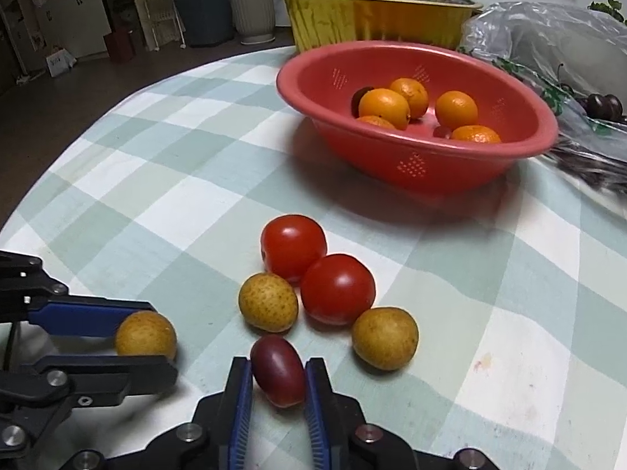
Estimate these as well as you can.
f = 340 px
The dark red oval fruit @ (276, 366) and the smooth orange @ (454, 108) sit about 23.4 cm from each other.
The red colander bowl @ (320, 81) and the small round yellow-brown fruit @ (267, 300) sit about 19.2 cm from each other.
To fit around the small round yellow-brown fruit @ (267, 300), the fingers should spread 2.6 cm.
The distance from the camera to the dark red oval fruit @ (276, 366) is 11.5 cm.
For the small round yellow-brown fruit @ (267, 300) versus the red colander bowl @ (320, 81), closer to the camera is the small round yellow-brown fruit.
